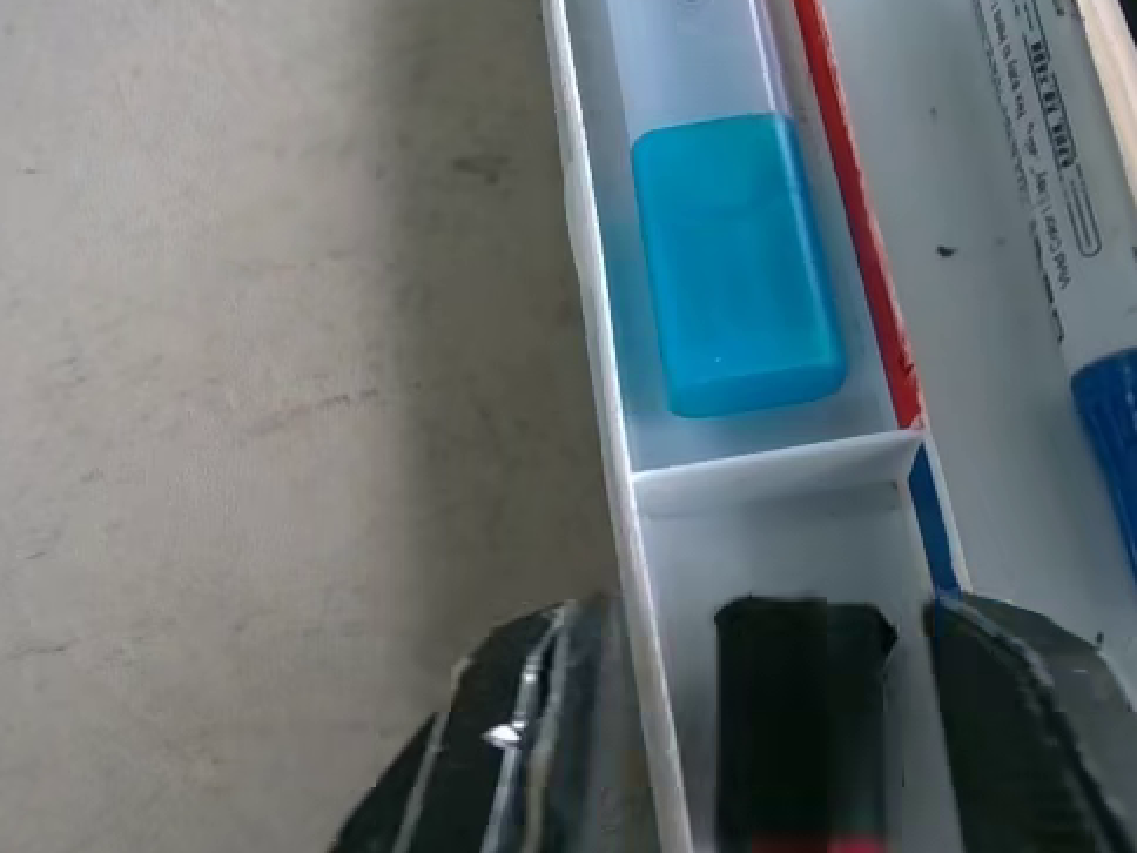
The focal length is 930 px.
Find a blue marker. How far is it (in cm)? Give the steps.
Pixel: (741, 290)
Endpoints: (637, 193), (802, 164)
Size in pixels = √((802 − 637)² + (193 − 164)²) = 168 px
Physical size ≈ 2.2 cm
Depth = focal length × physical size / size in pixels = 930 × 2.2 / 168 = 12.2 cm
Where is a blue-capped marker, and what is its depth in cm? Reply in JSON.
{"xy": [1065, 153], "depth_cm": 12.5}
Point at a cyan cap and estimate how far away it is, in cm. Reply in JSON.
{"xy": [1128, 393], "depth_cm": 11.1}
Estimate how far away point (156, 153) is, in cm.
14.5
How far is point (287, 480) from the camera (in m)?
0.127
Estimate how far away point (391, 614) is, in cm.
12.0
